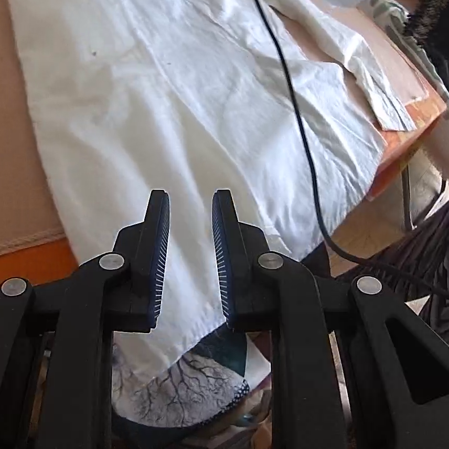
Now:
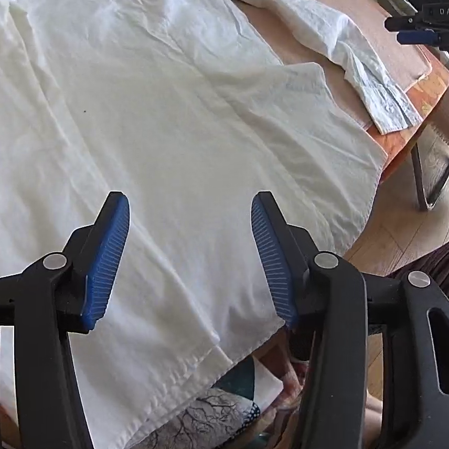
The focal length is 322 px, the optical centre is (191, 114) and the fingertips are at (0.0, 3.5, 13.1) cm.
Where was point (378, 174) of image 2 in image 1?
[379, 157]
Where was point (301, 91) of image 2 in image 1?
[325, 82]
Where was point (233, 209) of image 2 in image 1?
[280, 148]
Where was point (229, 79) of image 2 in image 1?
[273, 64]
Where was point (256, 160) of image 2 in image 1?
[294, 121]
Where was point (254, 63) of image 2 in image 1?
[291, 56]
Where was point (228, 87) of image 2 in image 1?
[273, 69]
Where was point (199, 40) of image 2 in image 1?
[249, 32]
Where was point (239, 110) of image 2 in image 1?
[281, 87]
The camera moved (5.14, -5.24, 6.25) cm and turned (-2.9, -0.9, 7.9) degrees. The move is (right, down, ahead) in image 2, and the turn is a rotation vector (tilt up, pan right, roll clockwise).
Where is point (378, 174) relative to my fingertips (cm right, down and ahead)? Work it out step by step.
Same point in image 1: (379, 157)
Lens distortion: too large to triangulate
Depth by eye: about 25.1 cm
Right of the camera: about 16.8 cm
Down from the camera: about 5.4 cm
Offset = (right, down, depth) - fingertips = (16.8, 5.4, 25.1) - (0.0, 3.5, 13.1) = (16.8, 1.9, 12.0) cm
Between the fingers? no
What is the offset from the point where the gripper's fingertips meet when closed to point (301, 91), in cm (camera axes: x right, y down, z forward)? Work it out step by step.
Same point in image 1: (325, 82)
Lens distortion: large, but it has little effect on this depth
Without the rotation = (325, 82) rotated by (2.9, 0.9, -7.9) degrees = (325, 46)
Shift in y = 46 - 91 = -45 px
Pixels from centre = 46 - 114 = -68 px
Depth = (focal length * move down - pixels from centre * move ahead) / shift = (322 * (-5.24) - (-68) * 6.25) / (-45) = (-1687.28 - (-425)) / (-45) = -1262.28 / (-45) = 28.1 cm
Right of the camera: about 10.0 cm
Down from the camera: about -2.1 cm
Offset = (right, down, depth) - fingertips = (10.0, -2.1, 28.1) - (0.0, 3.5, 13.1) = (10.0, -5.6, 15.0) cm
Between the fingers? no
